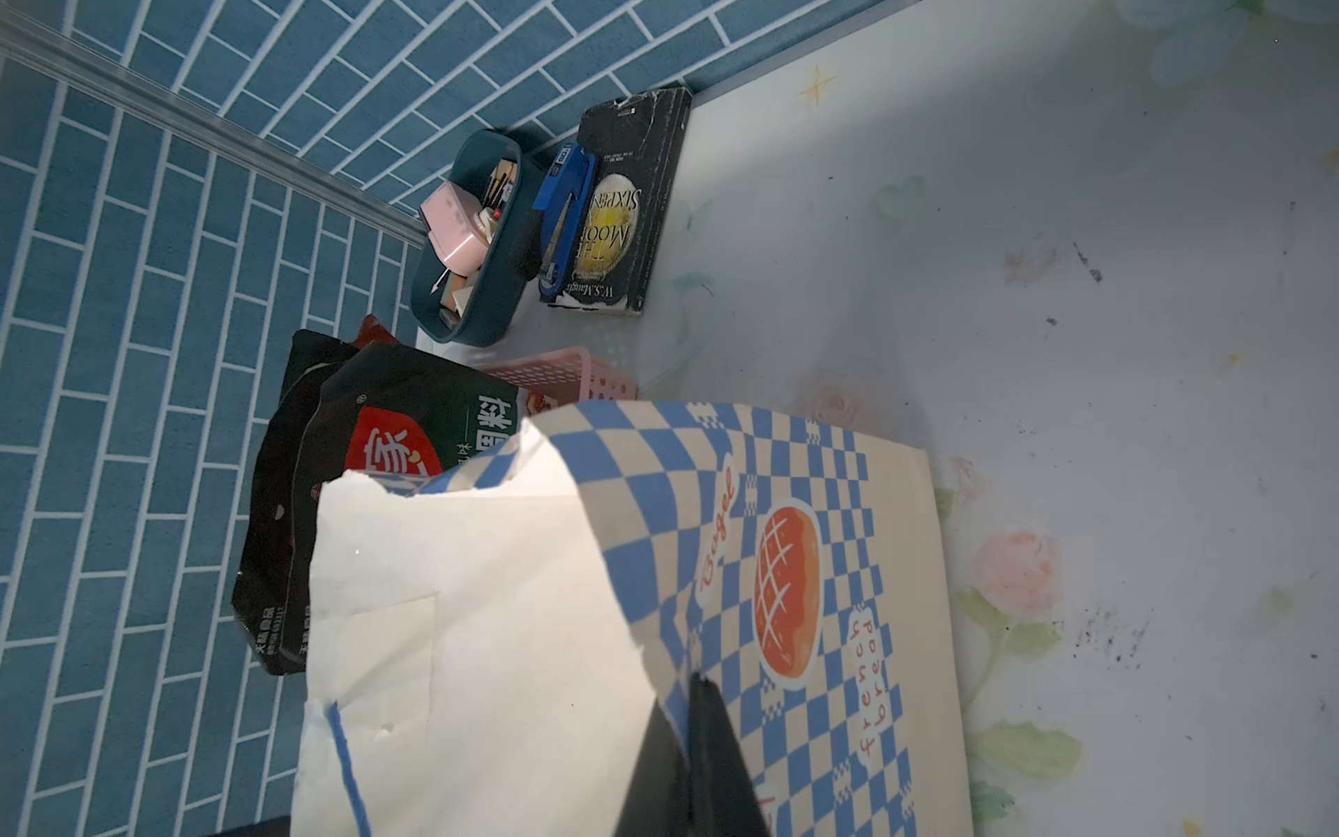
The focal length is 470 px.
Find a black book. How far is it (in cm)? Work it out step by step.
Location: (630, 132)
Edges: (594, 311), (639, 95)
Size in pixels = sqrt((639 - 594)^2 + (311 - 95)^2) = 221 px
Actual size: about 22.2 cm
Depth = focal length * actual size / size in pixels = 470 * 22.2 / 221 = 47.2 cm
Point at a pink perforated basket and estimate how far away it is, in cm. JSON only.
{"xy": [551, 376], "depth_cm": 46.4}
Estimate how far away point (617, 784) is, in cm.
8.2
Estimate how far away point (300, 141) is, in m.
0.634
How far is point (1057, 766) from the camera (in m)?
0.268
